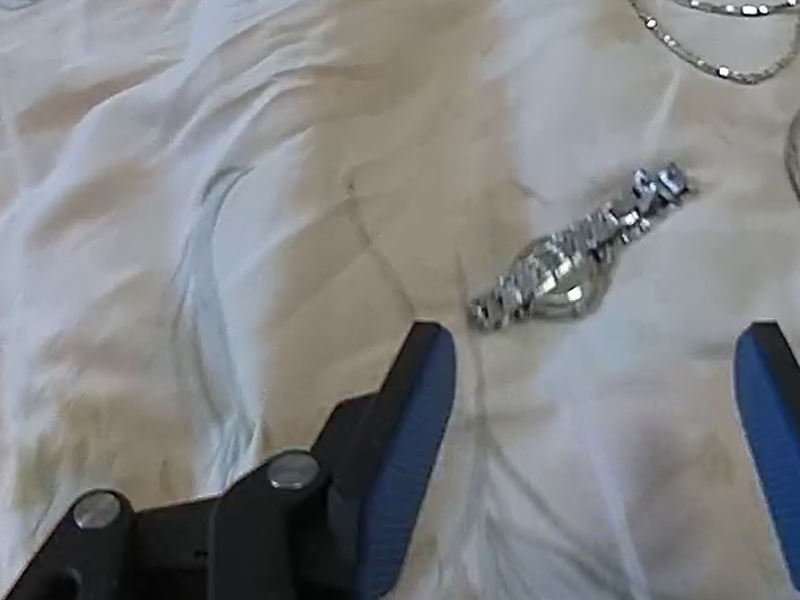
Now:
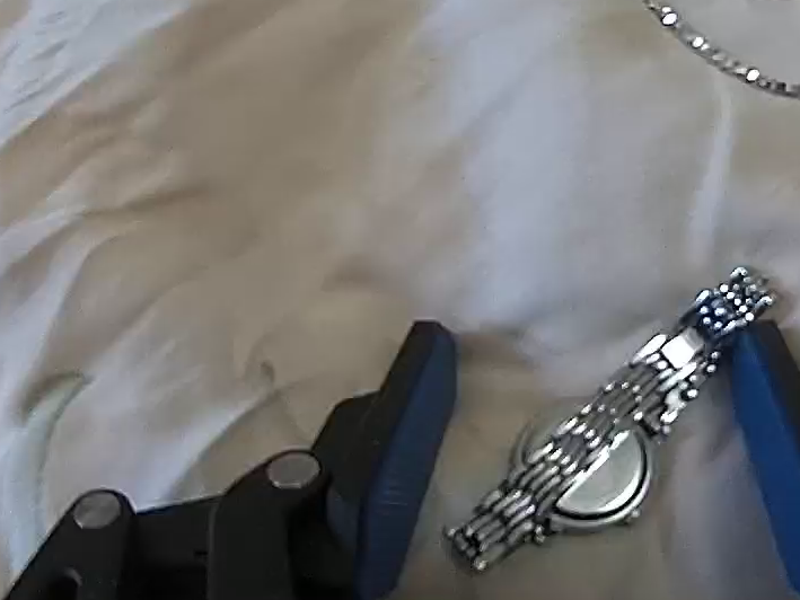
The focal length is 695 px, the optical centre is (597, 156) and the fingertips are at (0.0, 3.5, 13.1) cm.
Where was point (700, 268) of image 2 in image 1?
[642, 165]
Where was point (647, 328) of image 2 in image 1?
[604, 197]
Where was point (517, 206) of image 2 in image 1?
[534, 115]
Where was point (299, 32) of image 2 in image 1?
[419, 1]
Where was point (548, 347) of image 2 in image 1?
[543, 201]
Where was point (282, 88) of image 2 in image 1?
[405, 36]
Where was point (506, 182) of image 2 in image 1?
[529, 99]
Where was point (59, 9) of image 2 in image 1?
out of view
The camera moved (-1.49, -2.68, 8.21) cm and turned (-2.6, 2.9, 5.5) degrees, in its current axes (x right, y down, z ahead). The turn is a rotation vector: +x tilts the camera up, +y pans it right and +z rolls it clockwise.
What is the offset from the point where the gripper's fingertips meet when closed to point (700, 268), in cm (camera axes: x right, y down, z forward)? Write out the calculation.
In image 1: (642, 165)
Lens distortion: small
Corrected for the turn = (642, 165) rotated by (2.6, -2.9, -5.5) degrees = (606, 131)
Disparity in y = 131 − 268 = -137 px
Pixels from centre = 131 − 156 = -25 px
Depth = (focal length × move down − pixels from centre × move ahead) / disparity = (695 × (-2.68) − (-25) × 8.21) / (-137) = (-1862.6 − (-205.25)) / (-137) = -1657.35 / (-137) = 12.1 cm
Right of the camera = (x − centre x) × depth / focal length = (700 − 597) × 12.1 / 695 = 1.8 cm
Down from the camera = (y − centre y) × depth / focal length = (268 − 156) × 12.1 / 695 = 1.9 cm
From the fingertips = (right, down, depth) − fingertips = (1.8, 1.9, 12.1) − (0.0, 3.5, 13.1) = (1.8, -1.6, -1.0) cm
Between the fingers? maybe
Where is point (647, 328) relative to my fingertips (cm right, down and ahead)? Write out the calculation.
In image 1: (604, 197)
Lens distortion: small
Corrected for the turn = (604, 197) rotated by (2.6, -2.9, -5.5) degrees = (571, 166)
Disparity in y = 166 − 328 = -162 px
Pixels from centre = 166 − 156 = 10 px
Depth = (focal length × move down − pixels from centre × move ahead) / disparity = (695 × (-2.68) − 10 × 8.21) / (-162) = (-1862.6 − 82.1) / (-162) = -1944.7 / (-162) = 12.0 cm
Right of the camera = (x − centre x) × depth / focal length = (647 − 597) × 12.0 / 695 = 0.9 cm
Down from the camera = (y − centre y) × depth / focal length = (328 − 156) × 12.0 / 695 = 3.0 cm
From the fingertips = (right, down, depth) − fingertips = (0.9, 3.0, 12.0) − (0.0, 3.5, 13.1) = (0.9, -0.5, -1.1) cm
Between the fingers? yes
